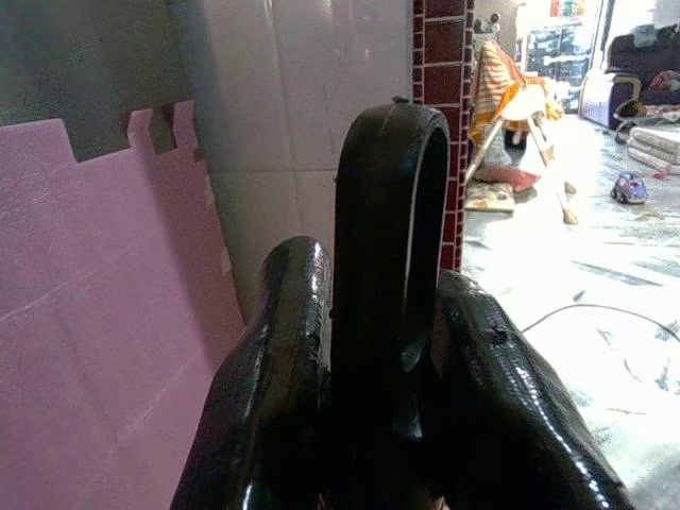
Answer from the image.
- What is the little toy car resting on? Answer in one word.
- Floor
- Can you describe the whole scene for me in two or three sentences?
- Glossy black shapes, one of them a tall loop, stand in the foreground beside a wall with pink, grey and whitish surfaces. A narrow strip of dark red tiles separates the wall from a brightly lit room on the right. In that room there are draped striped and orange fabrics, a small toy car on the pale floor and a dark sofa-like seat at the back.
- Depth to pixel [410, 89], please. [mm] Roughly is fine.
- Close to 556 mm.
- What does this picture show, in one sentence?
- A shiny black looped object fills the middle of the view in front of a tiled wall, with a bright, cluttered room beyond it on the right.
